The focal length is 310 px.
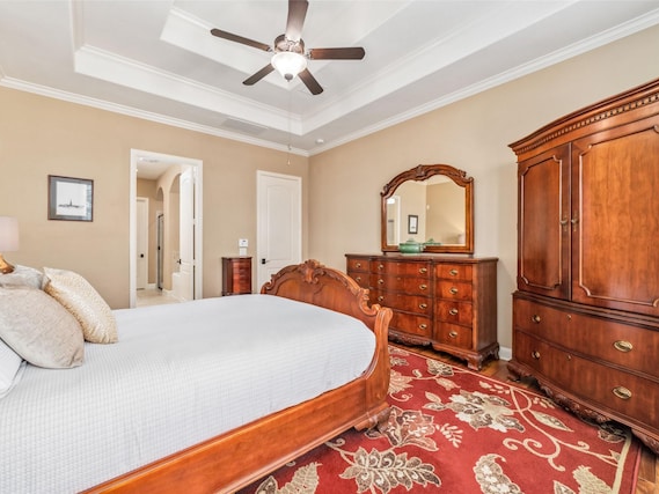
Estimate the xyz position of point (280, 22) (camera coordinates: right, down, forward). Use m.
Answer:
(-0.47, -2.13, 2.92)

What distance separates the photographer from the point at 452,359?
10.3 ft

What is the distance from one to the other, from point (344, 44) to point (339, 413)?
3.19 m

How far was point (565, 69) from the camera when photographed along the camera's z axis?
2.81 m

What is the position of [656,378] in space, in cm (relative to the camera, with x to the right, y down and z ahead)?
(174, 71, 175)

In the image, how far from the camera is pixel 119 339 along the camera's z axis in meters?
1.50

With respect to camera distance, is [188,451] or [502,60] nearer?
[188,451]

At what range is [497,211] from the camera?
3.24 m

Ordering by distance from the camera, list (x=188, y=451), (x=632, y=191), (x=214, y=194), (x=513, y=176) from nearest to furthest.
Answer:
(x=188, y=451), (x=632, y=191), (x=513, y=176), (x=214, y=194)

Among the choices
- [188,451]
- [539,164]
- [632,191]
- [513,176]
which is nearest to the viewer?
[188,451]

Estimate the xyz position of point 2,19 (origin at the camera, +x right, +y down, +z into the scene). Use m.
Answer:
(-2.43, -1.70, 2.18)

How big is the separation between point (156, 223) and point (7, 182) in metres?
4.71

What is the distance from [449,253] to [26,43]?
443 cm

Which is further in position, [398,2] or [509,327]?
[509,327]

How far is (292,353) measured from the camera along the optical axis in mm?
1471

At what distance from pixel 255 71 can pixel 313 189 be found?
92.1 inches

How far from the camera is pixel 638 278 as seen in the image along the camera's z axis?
1.86 m

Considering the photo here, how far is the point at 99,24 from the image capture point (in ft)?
8.39

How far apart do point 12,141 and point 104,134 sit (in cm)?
82

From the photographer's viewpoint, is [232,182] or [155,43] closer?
[155,43]

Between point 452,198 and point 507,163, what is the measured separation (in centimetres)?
63

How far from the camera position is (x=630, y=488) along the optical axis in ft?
5.00

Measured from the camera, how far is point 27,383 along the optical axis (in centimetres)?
98
